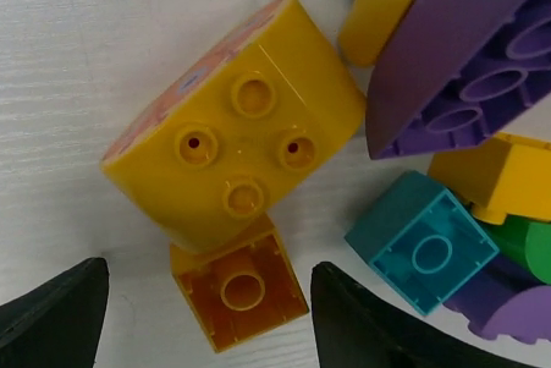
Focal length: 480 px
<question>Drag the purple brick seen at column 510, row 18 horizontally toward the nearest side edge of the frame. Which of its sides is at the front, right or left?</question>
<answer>right</answer>
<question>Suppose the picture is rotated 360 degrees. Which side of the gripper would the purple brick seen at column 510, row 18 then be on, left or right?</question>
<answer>right</answer>
